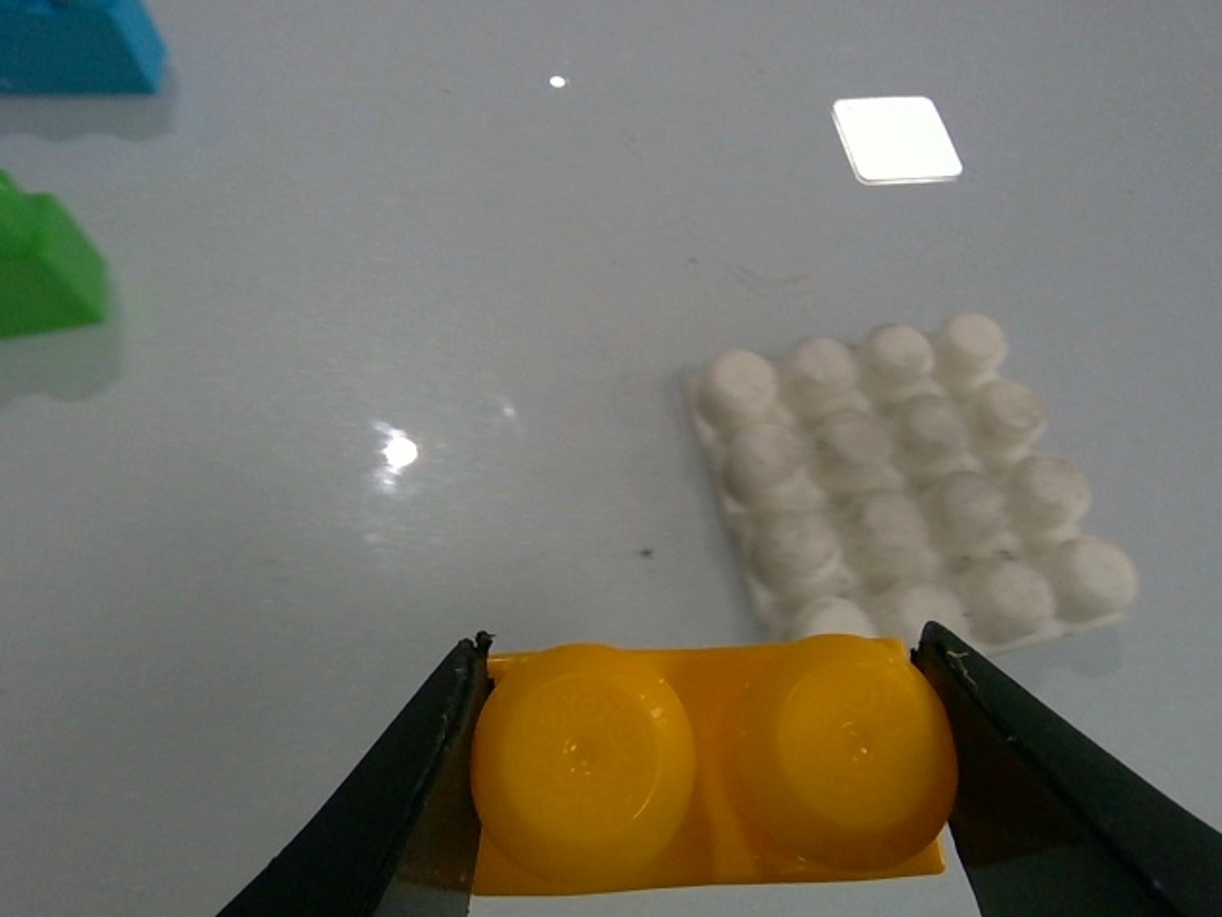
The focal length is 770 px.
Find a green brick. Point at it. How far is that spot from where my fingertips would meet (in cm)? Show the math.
Where the fingertips would meet: pixel (677, 629), depth: about 10.2 cm
Green brick: pixel (42, 268), depth: about 26.0 cm
Forward = object depth - fingertip depth = 26.0 - 10.2 = 15.8 cm
Right of the fingertips: about -20.5 cm
Down from the fingertips: about -9.1 cm
Total distance = sqrt(forward^2 + right^2 + down^2) = sqrt(15.8^2 + (-20.5)^2 + (-9.1)^2) = 27.4 cm
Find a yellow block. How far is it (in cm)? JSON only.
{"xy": [711, 767], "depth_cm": 9.2}
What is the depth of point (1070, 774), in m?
0.072
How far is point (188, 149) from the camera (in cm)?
35.1
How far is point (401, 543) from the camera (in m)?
0.271
